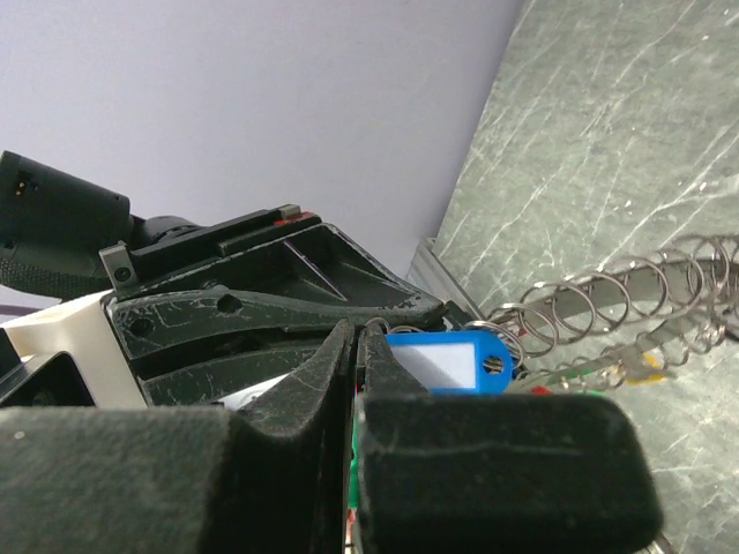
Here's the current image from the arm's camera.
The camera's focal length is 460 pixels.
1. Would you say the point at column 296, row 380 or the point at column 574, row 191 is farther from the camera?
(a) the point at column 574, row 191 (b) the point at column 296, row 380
a
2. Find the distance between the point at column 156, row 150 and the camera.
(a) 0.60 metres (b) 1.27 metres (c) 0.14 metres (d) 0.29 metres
a
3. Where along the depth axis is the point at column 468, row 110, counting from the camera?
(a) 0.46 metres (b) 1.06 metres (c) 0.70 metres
c
